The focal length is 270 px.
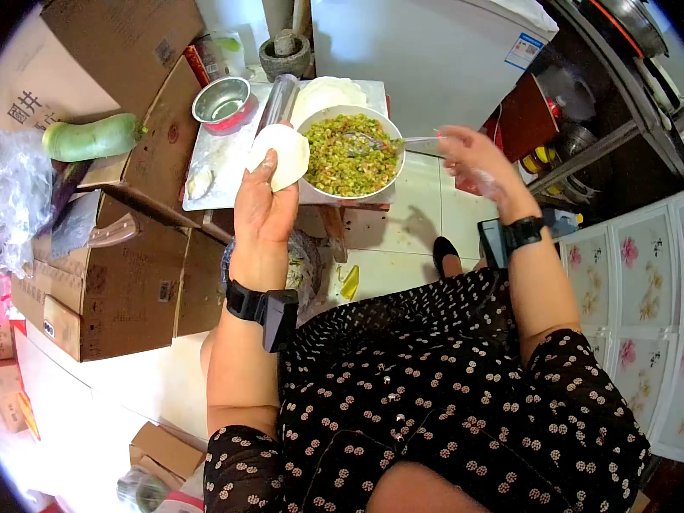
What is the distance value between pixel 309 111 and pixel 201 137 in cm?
23.8

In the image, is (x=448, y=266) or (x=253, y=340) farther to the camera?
(x=448, y=266)

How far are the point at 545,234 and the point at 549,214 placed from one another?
644 millimetres

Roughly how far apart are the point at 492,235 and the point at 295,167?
0.270 m

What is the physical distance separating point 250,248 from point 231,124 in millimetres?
323

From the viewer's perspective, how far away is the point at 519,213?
0.965 feet

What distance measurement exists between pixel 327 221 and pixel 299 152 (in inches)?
12.68

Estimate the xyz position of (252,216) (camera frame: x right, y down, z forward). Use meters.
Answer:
(-0.095, -0.043, 0.270)

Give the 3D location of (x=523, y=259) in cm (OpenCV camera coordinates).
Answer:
(24.4, 0.4, 29.5)

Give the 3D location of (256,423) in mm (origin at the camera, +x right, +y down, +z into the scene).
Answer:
(-95, 183, 237)

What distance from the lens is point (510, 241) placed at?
308mm

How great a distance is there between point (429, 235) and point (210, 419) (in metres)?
0.853

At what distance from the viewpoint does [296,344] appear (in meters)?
0.457

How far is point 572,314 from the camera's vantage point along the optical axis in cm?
23.1

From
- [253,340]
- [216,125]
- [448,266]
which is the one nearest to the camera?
[253,340]

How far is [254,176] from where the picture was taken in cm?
27.5

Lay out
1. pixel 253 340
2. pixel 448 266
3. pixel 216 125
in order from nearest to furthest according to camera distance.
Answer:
pixel 253 340 → pixel 216 125 → pixel 448 266

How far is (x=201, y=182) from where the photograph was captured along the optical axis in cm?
42.4

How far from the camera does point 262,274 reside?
276mm

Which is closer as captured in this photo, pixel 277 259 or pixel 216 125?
pixel 277 259

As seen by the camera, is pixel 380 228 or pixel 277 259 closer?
pixel 277 259

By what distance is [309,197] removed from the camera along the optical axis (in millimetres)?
457

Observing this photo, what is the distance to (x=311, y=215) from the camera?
2.040ft
